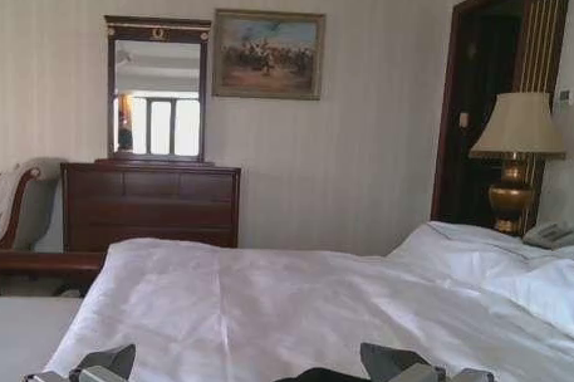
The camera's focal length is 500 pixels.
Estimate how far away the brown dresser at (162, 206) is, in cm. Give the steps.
Real size ≈ 112.2 cm
Edge pixels: (64, 206), (238, 206)
Size in the image = 238 − 64 = 174 px
Distance from the camera = focal length × real size / size in the image = 500 × 112.2 / 174 = 322.4 cm
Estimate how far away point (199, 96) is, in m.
3.550
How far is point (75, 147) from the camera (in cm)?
359.3
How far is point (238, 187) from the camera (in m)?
3.257
